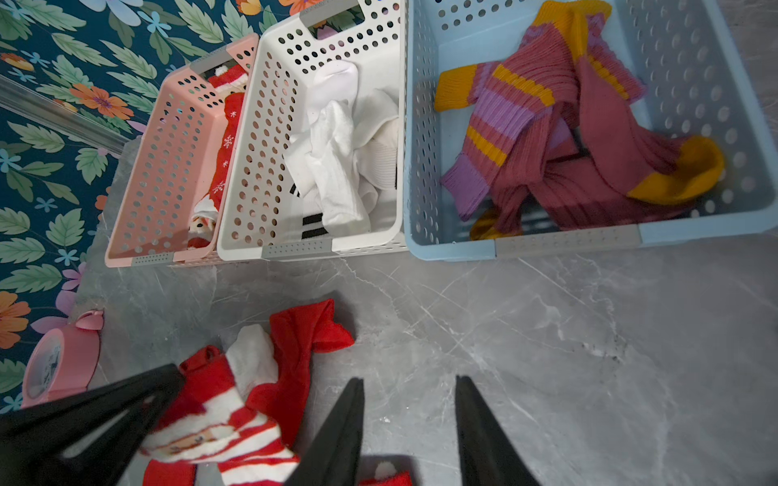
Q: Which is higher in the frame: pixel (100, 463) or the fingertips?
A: the fingertips
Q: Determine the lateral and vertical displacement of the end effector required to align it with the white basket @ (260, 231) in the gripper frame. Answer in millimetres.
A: left by 176 and down by 57
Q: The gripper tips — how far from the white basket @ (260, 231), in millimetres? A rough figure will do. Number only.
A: 301
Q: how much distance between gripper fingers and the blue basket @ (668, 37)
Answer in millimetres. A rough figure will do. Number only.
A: 312
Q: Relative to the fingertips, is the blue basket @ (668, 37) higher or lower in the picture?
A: higher
